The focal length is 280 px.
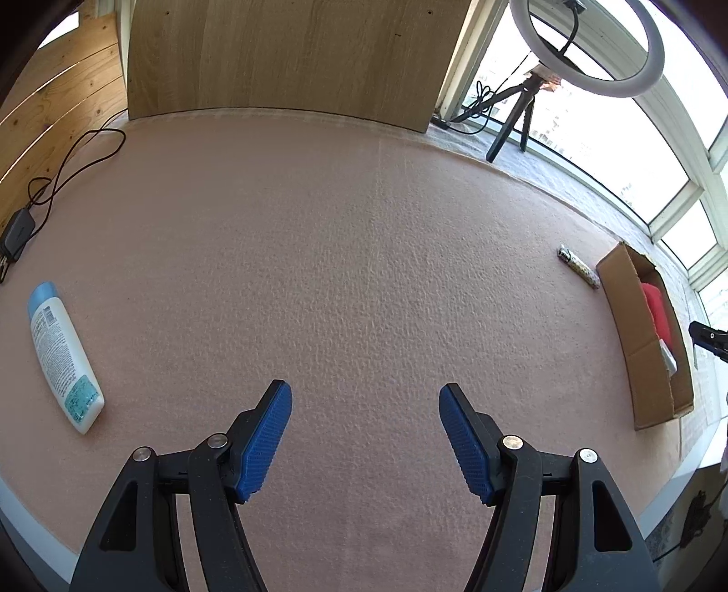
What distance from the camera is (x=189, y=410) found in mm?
157

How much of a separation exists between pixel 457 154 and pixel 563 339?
32.3cm

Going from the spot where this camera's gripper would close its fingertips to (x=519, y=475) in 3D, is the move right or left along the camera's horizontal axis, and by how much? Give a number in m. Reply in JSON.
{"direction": "right", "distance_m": 0.042}

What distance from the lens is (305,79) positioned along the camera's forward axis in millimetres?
335

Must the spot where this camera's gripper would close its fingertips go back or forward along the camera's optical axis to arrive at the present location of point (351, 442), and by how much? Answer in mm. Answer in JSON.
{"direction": "forward", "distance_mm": 42}

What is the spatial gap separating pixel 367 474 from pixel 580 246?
478mm

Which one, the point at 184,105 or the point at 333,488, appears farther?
the point at 184,105

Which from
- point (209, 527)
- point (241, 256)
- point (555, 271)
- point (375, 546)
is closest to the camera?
point (209, 527)

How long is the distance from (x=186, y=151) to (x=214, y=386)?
12.57 inches

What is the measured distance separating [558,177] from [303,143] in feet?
1.995

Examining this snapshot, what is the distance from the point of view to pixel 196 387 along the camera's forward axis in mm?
166

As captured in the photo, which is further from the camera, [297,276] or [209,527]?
[297,276]

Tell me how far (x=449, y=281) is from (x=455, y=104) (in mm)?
448

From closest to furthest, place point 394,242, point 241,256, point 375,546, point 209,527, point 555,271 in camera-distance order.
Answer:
1. point 209,527
2. point 375,546
3. point 241,256
4. point 394,242
5. point 555,271

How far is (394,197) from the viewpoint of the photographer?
0.977ft

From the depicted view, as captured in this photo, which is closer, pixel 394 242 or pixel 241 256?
pixel 241 256

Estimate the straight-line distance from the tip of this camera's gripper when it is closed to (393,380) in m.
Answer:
0.074

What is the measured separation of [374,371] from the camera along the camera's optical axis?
0.200 metres

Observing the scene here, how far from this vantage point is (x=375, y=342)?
0.211 metres

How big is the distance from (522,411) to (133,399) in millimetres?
313

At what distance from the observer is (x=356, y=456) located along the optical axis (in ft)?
0.554

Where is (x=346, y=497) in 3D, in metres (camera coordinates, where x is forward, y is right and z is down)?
(0.154, -0.012, 0.121)

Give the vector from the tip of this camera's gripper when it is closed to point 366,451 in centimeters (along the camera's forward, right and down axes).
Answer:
(4.1, 0.2, 5.9)

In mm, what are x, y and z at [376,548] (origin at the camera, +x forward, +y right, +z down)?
(138, 8, 158)

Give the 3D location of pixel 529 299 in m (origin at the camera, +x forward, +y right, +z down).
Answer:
(0.271, 0.180, -0.012)

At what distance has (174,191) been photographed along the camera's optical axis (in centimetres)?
24.4

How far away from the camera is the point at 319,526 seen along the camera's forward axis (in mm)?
140
